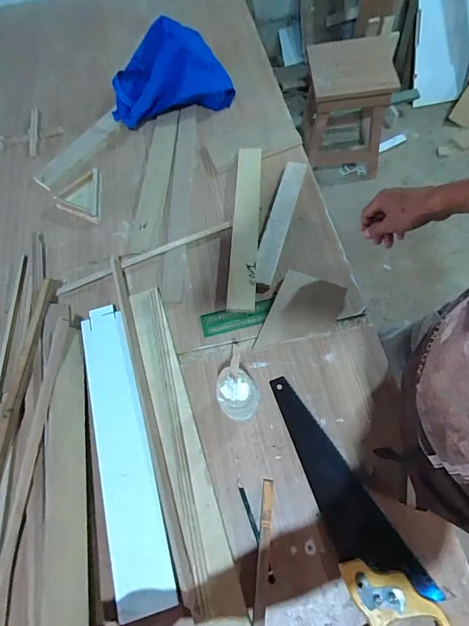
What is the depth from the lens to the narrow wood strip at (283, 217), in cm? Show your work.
Edges: (296, 162), (259, 284)
Real span across the line of sight ~ 26.4 cm
Apparent span = sqrt((296 - 259)**2 + (284 - 162)**2) = 127 px
Focal length ~ 370 px
Distance from the camera = focal length * real span / apparent span = 370 * 26.4 / 127 = 76.9 cm
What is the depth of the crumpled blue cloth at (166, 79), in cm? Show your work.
Edges: (112, 83), (233, 84)
Real span across the line of sight ~ 29.5 cm
Apparent span = sqrt((233 - 112)**2 + (84 - 83)**2) = 121 px
Distance from the camera = focal length * real span / apparent span = 370 * 29.5 / 121 = 90.2 cm
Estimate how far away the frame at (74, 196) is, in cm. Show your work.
Edges: (94, 168), (94, 224)
Real span across the line of sight ~ 12.5 cm
Apparent span = 224 - 168 = 56 px
Distance from the camera = focal length * real span / apparent span = 370 * 12.5 / 56 = 82.6 cm
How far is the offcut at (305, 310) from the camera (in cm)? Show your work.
Edges: (295, 271), (259, 350)
Real span across the line of sight ~ 15.8 cm
Apparent span = sqrt((295 - 259)**2 + (350 - 271)**2) = 87 px
Distance from the camera = focal length * real span / apparent span = 370 * 15.8 / 87 = 67.2 cm
